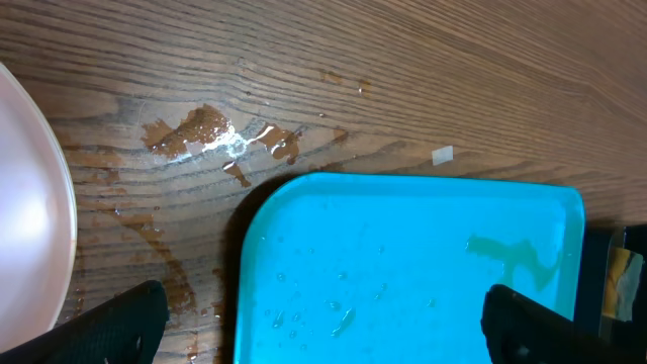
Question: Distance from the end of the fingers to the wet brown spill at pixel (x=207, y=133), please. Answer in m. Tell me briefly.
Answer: 0.118 metres, roughly.

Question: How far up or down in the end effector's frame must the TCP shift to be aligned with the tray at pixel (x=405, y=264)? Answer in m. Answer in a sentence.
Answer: Go 0.099 metres down.

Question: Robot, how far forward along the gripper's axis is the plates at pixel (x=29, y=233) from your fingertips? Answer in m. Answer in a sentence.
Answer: The plates at pixel (x=29, y=233) are 0.039 metres ahead.

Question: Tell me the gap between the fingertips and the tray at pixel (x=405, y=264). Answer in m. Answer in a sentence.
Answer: The tray at pixel (x=405, y=264) is 0.179 metres away.

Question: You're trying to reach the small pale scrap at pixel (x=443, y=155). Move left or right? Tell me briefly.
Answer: Hmm, right.

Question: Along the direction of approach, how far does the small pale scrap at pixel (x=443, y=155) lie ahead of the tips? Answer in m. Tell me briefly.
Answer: About 0.187 metres.

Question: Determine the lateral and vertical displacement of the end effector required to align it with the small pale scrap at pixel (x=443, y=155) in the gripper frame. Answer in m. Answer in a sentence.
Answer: Move 0.100 metres right and 0.028 metres down.

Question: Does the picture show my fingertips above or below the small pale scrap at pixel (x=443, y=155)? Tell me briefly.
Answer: In the picture, the fingertips are below the small pale scrap at pixel (x=443, y=155).

